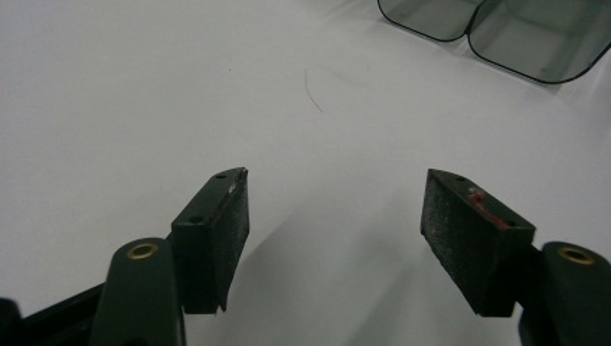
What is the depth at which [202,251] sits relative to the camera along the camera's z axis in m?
0.07

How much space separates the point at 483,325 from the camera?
0.10 meters

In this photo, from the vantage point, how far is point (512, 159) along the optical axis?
0.453 feet

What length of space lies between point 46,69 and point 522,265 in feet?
0.76

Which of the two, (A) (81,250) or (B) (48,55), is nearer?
(A) (81,250)

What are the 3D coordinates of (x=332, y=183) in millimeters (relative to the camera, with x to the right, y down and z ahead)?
(11, 4, 130)

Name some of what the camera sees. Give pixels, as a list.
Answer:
- thin red thread [316,104]

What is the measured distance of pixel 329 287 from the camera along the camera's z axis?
4.18 inches

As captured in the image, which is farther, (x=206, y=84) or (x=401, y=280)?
(x=206, y=84)

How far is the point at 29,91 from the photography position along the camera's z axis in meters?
0.16

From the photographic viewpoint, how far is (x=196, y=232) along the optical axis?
0.215 feet

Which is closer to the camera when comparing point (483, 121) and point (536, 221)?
point (536, 221)

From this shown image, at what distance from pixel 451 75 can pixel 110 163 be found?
176mm

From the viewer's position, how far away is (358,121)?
0.15 m

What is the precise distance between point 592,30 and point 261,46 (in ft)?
0.69

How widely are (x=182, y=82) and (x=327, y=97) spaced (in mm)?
78

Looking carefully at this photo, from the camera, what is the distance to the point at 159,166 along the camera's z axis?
0.444 feet

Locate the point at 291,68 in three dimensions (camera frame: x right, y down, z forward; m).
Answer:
(-0.008, -0.058, 0.173)
